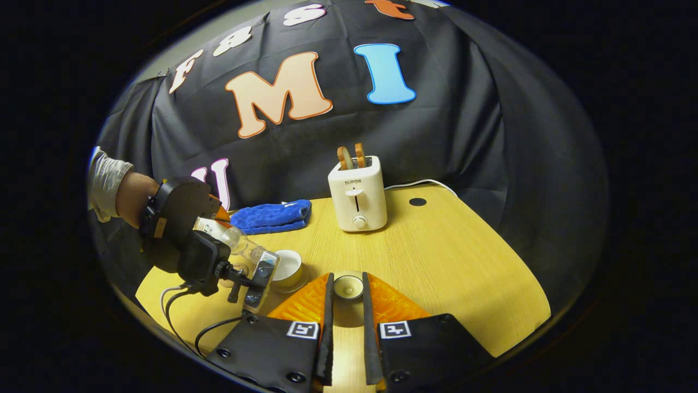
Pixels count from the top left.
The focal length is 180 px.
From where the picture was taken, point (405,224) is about 0.418 metres away.
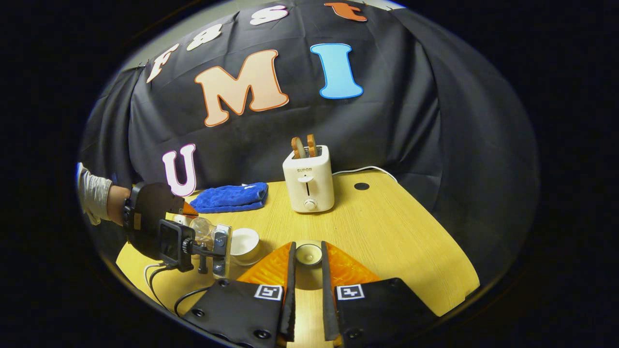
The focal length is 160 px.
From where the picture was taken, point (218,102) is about 0.502 metres away.
